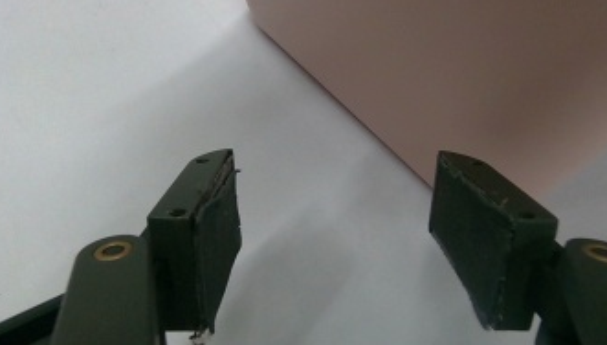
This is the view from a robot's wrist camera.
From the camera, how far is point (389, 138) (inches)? 5.8 inches
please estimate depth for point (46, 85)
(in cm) 16.8 centimetres
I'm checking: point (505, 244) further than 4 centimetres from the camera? yes
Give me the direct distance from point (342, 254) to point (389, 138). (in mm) 46 millimetres
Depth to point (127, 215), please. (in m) 0.140 metres
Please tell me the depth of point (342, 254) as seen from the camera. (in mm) 134 millimetres
